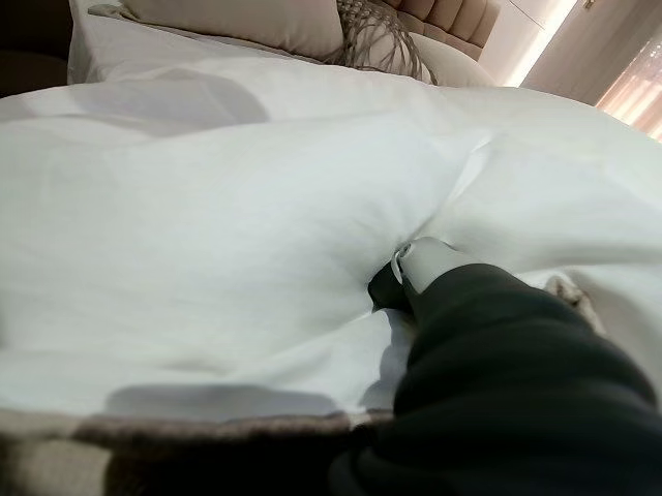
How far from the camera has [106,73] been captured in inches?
16.70

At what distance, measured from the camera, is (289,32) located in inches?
31.62

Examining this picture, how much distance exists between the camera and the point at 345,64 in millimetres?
912

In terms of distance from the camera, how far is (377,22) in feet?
3.111

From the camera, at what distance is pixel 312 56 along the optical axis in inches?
34.25

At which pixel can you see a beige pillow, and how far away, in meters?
(259, 20), 0.750 meters

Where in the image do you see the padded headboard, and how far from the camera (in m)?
[456,16], 1.428 m

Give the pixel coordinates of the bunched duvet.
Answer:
(259, 237)

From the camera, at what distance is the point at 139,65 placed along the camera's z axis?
461mm

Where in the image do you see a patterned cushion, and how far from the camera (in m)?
(378,48), 0.935 m

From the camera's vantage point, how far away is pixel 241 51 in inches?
26.86

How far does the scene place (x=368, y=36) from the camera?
0.925 m
